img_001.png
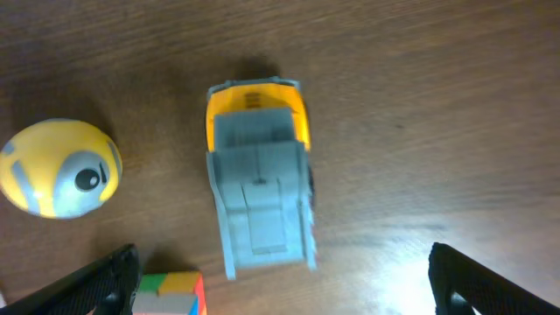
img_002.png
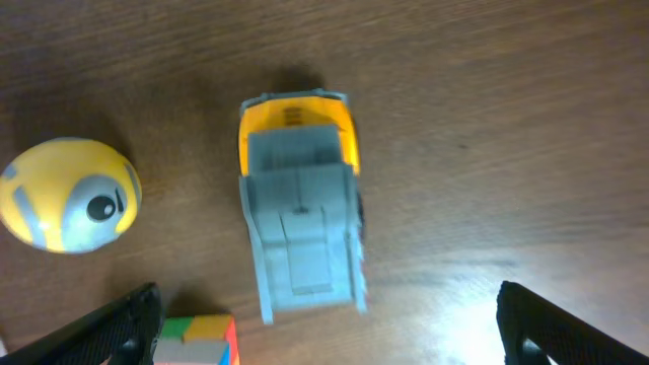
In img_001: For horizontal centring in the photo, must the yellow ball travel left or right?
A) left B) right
B) right
